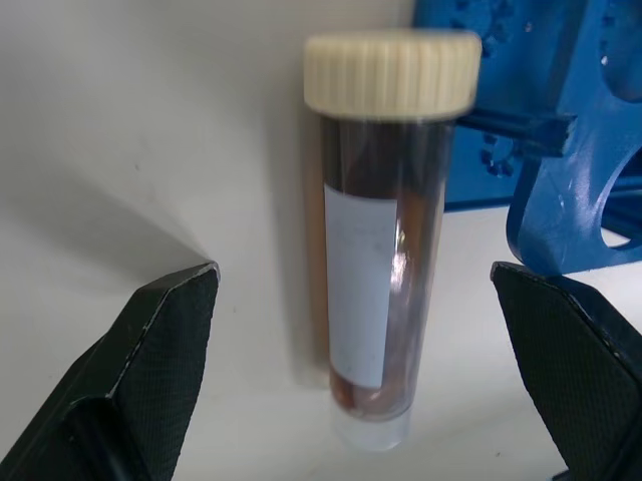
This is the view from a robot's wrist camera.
1. How far back from the lens is the loose test tube seen at x=376, y=251?
Looks like 8.8 cm.
2. Between the loose test tube seen at x=376, y=251 and the spot at pixel x=277, y=96, what's the distance?
Straight line: 4.1 cm.
3. What's the distance to the spot at pixel x=564, y=252 from the camera position?
8.9 cm or so.
4. Say the depth of the spot at pixel x=295, y=147.
Around 9.7 cm.
5. Can you tell how far the spot at pixel x=277, y=96 is from the camera?
Its depth is about 8.9 cm.
6. So how far away from us is the spot at pixel x=144, y=217 in this picture?
Roughly 9.0 cm from the viewpoint.
7. Guess how far the spot at pixel x=554, y=223 is from the lens.
I'd say 8.4 cm.
